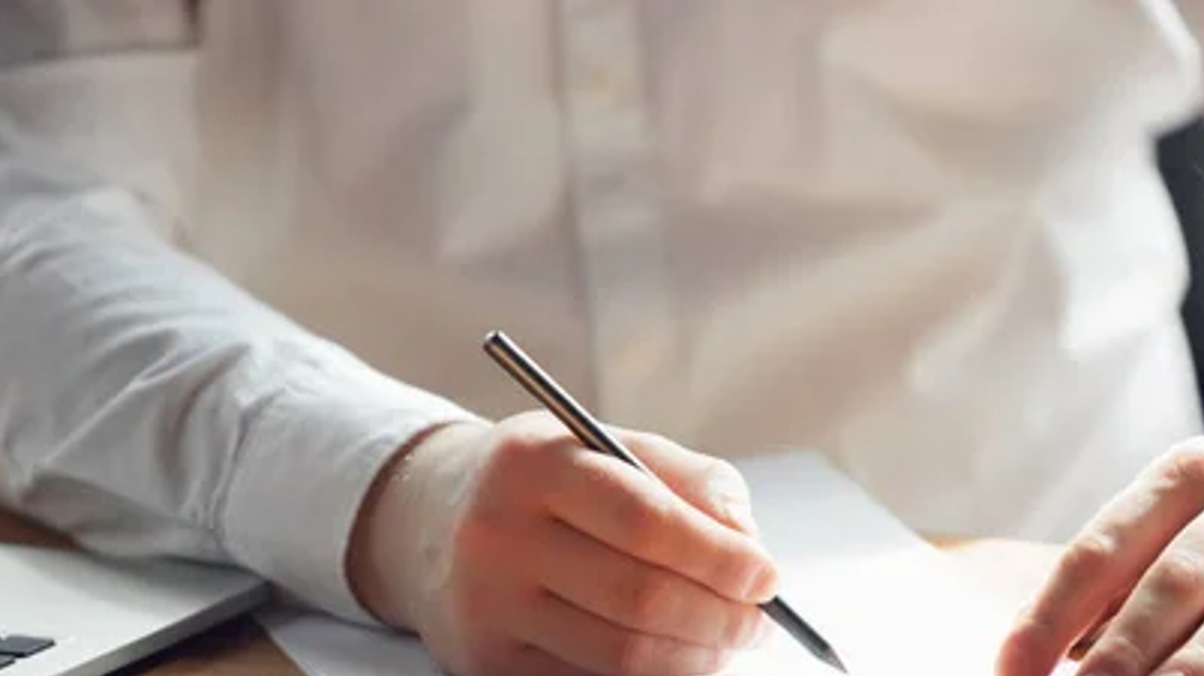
longest extent of the pen: 144 millimetres.
the pen located at (620, 452) distance from the shirt cuff located at (316, 470): 130 millimetres.
